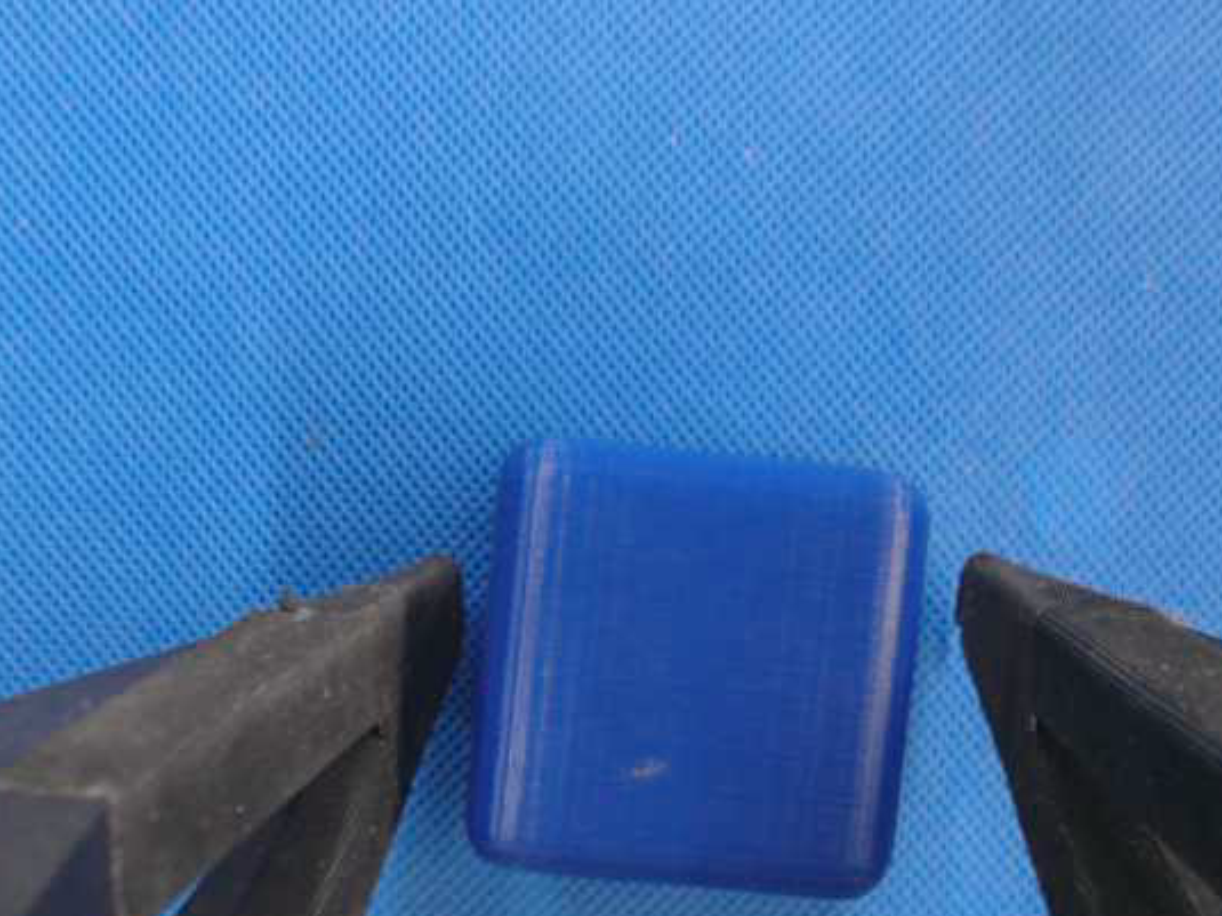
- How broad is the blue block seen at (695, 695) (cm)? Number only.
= 4.2
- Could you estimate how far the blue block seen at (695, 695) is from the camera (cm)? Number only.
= 14.4
